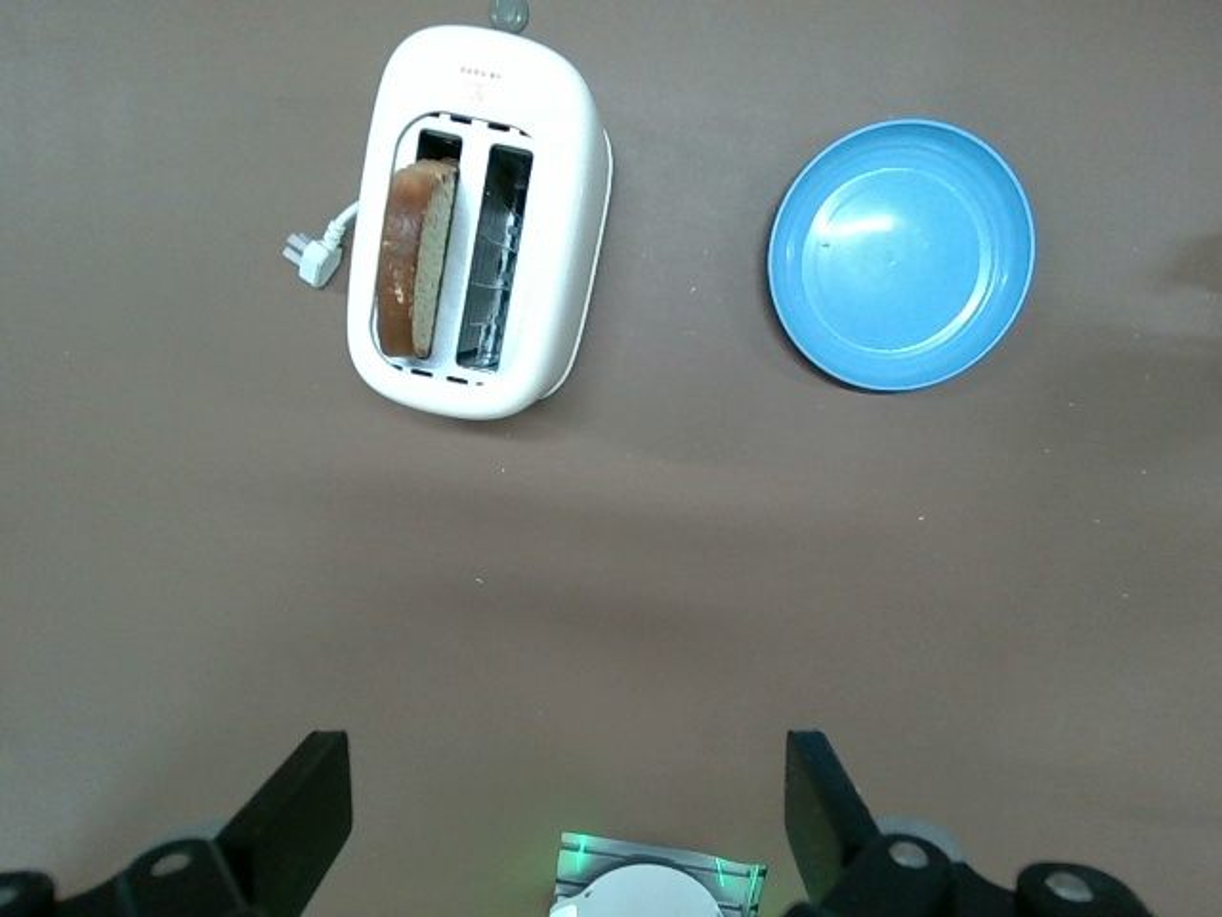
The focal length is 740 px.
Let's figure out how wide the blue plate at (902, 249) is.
7.8 inches

